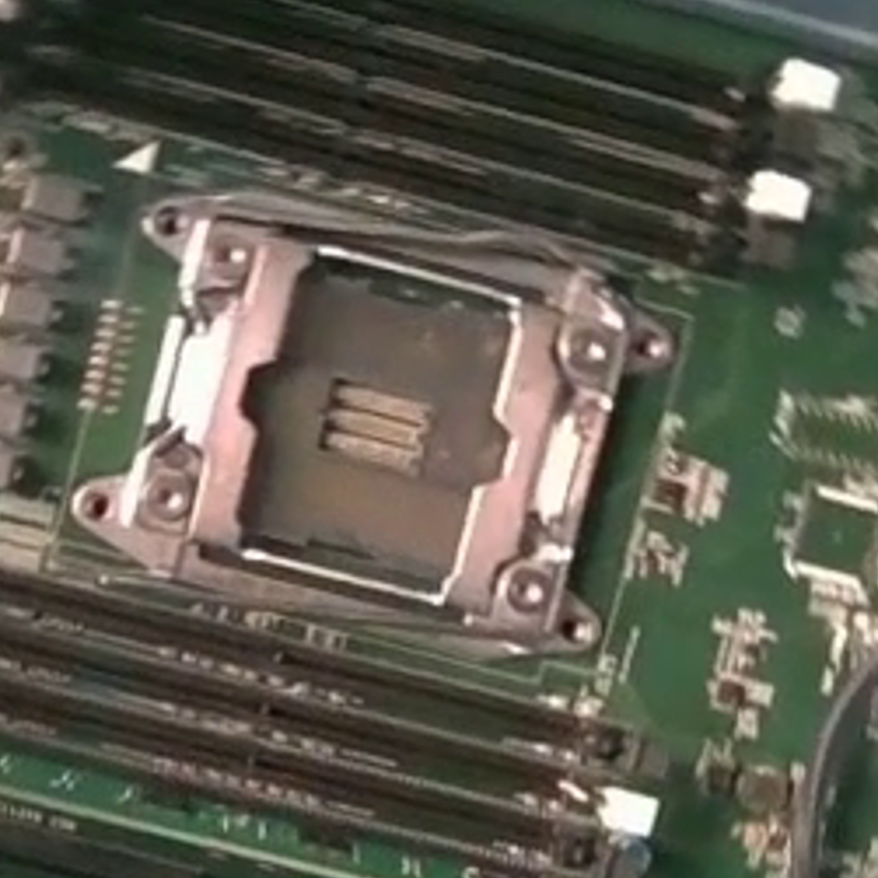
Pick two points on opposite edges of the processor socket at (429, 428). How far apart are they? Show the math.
True size ≈ 8.5 cm
Edges: (160, 370), (597, 465)
Size in the image = sqrt((597 - 160)^2 + (465 - 370)^2) = 447 px
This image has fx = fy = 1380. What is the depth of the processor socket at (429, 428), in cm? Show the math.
Depth = focal length * true size / size in the image = 1380 * 8.5 / 447 = 26.2 cm
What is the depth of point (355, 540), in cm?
26.5
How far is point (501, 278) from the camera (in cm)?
26.6
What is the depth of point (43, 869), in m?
0.259
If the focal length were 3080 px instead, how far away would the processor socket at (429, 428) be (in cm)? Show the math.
Depth = focal length * true size / size in the image = 3080 * 8.5 / 447 = 58.6 cm
